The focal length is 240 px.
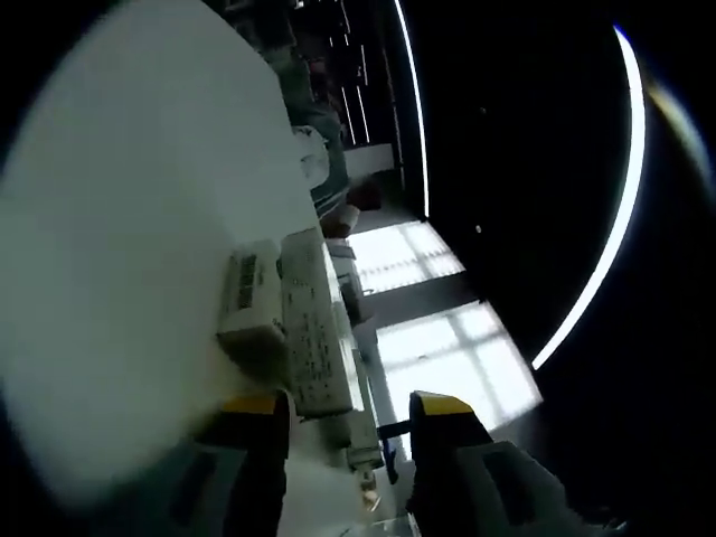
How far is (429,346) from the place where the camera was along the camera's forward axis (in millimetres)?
2843

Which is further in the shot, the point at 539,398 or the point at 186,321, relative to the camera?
the point at 539,398

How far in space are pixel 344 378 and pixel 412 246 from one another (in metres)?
4.379

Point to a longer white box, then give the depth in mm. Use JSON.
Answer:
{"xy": [316, 342], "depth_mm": 120}

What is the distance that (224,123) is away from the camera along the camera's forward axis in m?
0.149

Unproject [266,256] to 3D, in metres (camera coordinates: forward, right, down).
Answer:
(0.138, -0.054, -0.016)

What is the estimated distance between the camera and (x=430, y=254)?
404.0 cm

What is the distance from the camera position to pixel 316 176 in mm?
922

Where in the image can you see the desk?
[112, 223]

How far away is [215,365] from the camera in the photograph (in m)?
0.097

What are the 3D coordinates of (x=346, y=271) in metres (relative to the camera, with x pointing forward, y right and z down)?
(4.082, -0.148, -0.207)

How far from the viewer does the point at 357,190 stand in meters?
1.895

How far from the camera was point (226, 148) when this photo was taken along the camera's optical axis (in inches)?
6.10

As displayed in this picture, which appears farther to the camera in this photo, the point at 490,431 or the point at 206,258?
the point at 490,431

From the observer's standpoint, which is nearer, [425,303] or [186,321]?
[186,321]

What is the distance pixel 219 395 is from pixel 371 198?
198.3 centimetres

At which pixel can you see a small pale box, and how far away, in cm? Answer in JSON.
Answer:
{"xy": [253, 304], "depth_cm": 11.2}

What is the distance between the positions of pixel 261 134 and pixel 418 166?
17.194 ft

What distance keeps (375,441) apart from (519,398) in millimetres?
2864

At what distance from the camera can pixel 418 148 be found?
13.804 ft
